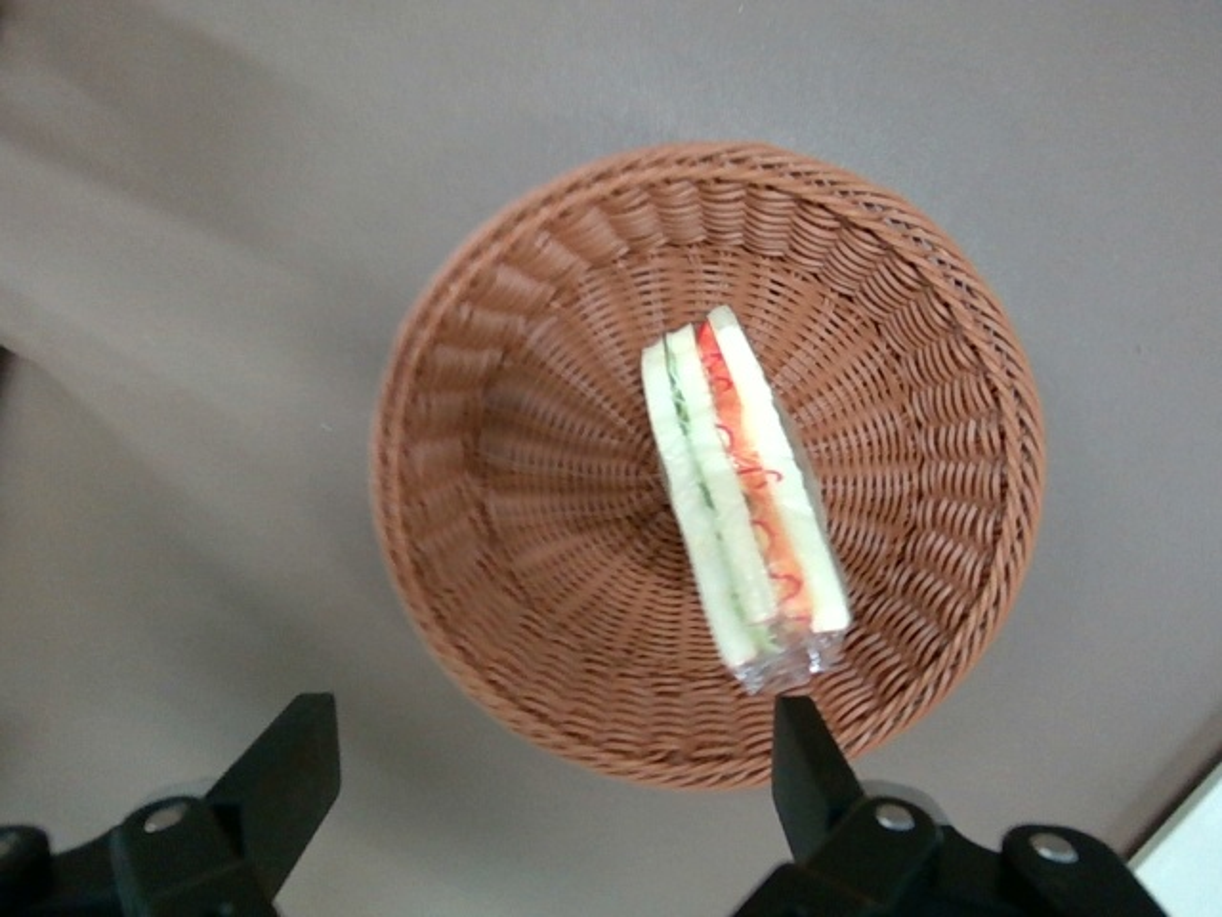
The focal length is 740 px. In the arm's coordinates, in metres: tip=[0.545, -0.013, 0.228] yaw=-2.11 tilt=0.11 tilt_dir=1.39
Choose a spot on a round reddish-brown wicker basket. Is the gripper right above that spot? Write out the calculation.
Round reddish-brown wicker basket: pixel (497, 478)
Spot straight below the gripper: (630, 489)
Offset right in the image ≈ -0.069 m
Offset up in the image ≈ 0.004 m
Image right, in the arm's axes = (cos(yaw), sin(yaw)) = (cos(-2.11), sin(-2.11)) = (-0.513, -0.858)
Image up, in the arm's axes = (-sin(yaw), cos(yaw)) = (0.858, -0.513)
Move = offset right × image right + offset up × image up = -0.069 × (-0.513, -0.858) + 0.004 × (0.858, -0.513) = (0.039, 0.057) m
Goal = tip + move = (0.545, -0.013) + (0.039, 0.057) = (0.584, 0.044) m
Distance to move = √(0.039² + 0.057²) = 0.069 m
Lined up (within 0.02 m)? 0.069 ≥ 0.02, so no
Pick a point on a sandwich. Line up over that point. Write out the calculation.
Sandwich: pixel (741, 488)
Spot straight below the gripper: (630, 489)
Offset right in the image ≈ 0.047 m
Offset up in the image ≈ 0.020 m
Image right, in the arm's axes = (cos(yaw), sin(yaw)) = (cos(-2.11), sin(-2.11)) = (-0.513, -0.858)
Image up, in the arm's axes = (-sin(yaw), cos(yaw)) = (0.858, -0.513)
Move = offset right × image right + offset up × image up = 0.047 × (-0.513, -0.858) + 0.020 × (0.858, -0.513) = (-0.007, -0.051) m
Goal = tip + move = (0.545, -0.013) + (-0.007, -0.051) = (0.538, -0.064) m
Distance to move = √((-0.007)² + (-0.051)²) = 0.051 m
Lined up before moving (within 0.02 m)? 0.051 ≥ 0.02, so no
